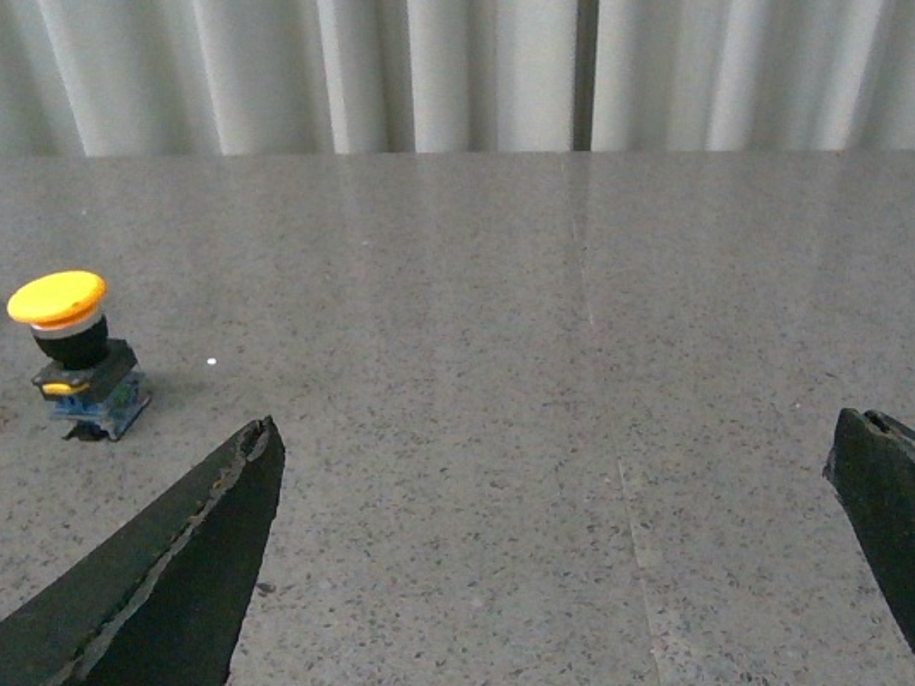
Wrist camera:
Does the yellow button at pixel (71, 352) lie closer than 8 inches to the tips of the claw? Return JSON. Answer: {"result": false}
